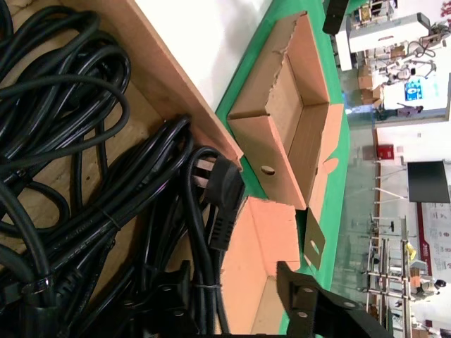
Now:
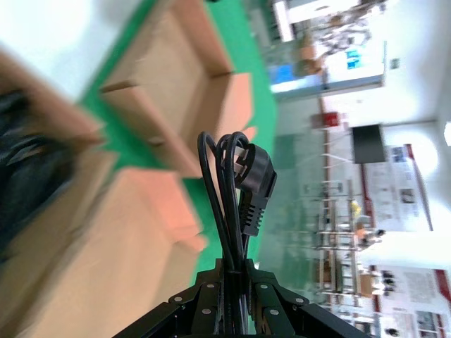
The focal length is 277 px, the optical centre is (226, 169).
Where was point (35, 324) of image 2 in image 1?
out of view
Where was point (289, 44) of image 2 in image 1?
[346, 72]
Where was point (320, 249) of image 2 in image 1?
[366, 292]
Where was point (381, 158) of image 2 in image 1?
[443, 198]
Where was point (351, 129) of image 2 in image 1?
[407, 164]
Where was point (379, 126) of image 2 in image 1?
[443, 163]
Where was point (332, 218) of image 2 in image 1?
[382, 259]
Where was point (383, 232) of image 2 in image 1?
[442, 282]
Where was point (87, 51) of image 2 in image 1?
[216, 77]
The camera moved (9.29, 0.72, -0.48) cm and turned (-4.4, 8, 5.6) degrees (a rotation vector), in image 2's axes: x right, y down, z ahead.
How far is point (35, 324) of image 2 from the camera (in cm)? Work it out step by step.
Match in image 1: out of view, so can't triangulate
Estimated depth ≈ 19.6 cm
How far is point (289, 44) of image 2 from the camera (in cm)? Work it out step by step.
Match in image 1: (346, 72)
Lens distortion: small
Corrected for the turn = (346, 72) rotated by (4.4, -8, -5.6) degrees = (295, 43)
Parallax in x = 295 - 289 = 6 px, too small to triangulate
Estimated depth ≈ 429.8 cm
